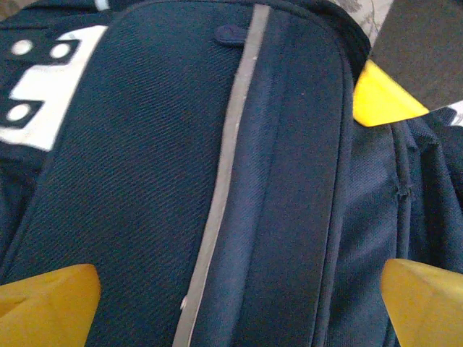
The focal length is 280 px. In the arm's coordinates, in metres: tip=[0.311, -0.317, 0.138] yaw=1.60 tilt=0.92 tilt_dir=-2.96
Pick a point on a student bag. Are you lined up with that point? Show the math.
Student bag: pixel (145, 181)
Going straight down, the gripper lands at: (249, 282)
Gap right in the picture ~ -0.049 m
Gap up in the picture ~ 0.046 m
Picture right, in the arm's axes = (cos(yaw), sin(yaw)) = (cos(1.60), sin(1.60)) = (-0.029, 1.000)
Picture up, in the arm's axes = (-sin(yaw), cos(yaw)) = (-1.000, -0.029)
Move = gap right * picture right + gap up * picture up = -0.049 * (-0.029, 1.000) + 0.046 * (-1.000, -0.029) = (-0.045, -0.050) m
Goal = tip + move = (0.311, -0.317) + (-0.045, -0.050) = (0.266, -0.367) m
Length of the move = sqrt((-0.045)**2 + (-0.050)**2) = 0.067 m
Lined up (within 0.02 m)? 0.067 >= 0.02, so no
